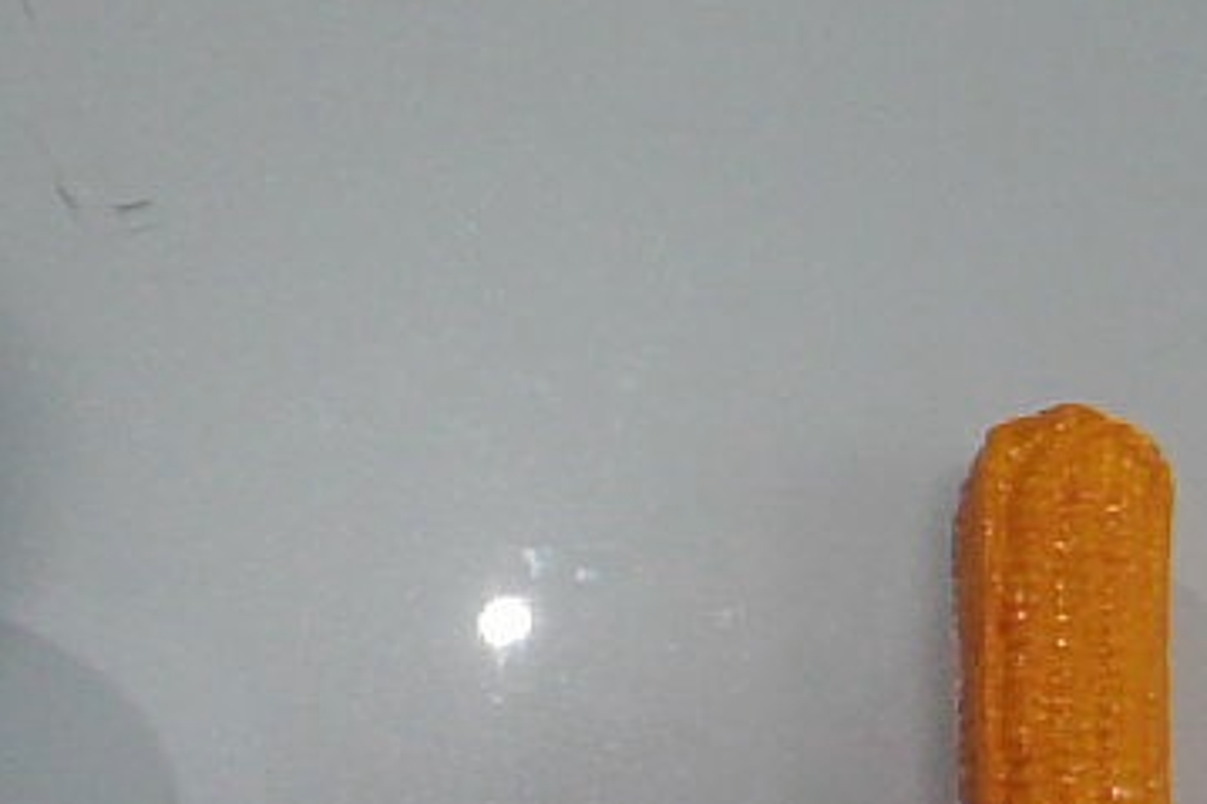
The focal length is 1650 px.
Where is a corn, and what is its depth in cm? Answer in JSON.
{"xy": [1067, 519], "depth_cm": 34.2}
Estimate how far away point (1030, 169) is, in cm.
44.9
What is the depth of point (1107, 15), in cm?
47.7
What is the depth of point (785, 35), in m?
0.488
